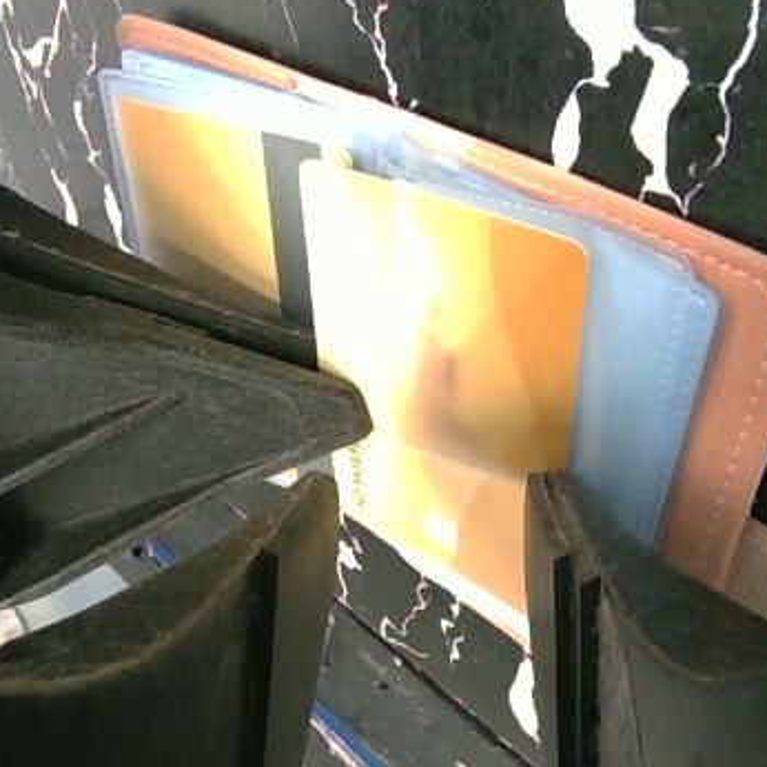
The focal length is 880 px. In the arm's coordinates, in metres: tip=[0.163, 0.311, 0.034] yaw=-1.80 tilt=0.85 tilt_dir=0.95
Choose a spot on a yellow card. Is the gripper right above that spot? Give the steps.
Yellow card: at (448, 307)
Spot straight below the gripper: (482, 454)
Offset right in the image ~ -0.007 m
Offset up in the image ~ 0.027 m
Image right, in the arm's axes = (cos(yaw), sin(yaw)) = (cos(-1.80), sin(-1.80)) = (-0.227, -0.974)
Image up, in the arm's axes = (-sin(yaw), cos(yaw)) = (0.974, -0.227)
Move = offset right * image right + offset up * image up = -0.007 * (-0.227, -0.974) + 0.027 * (0.974, -0.227) = (0.028, 0.001) m
New position = tip + move = (0.163, 0.311) + (0.028, 0.001) = (0.191, 0.312) m
Distance to move = sqrt(0.028**2 + 0.001**2) = 0.028 m
Lined up (within 0.02 m)? 0.028 >= 0.02, so no
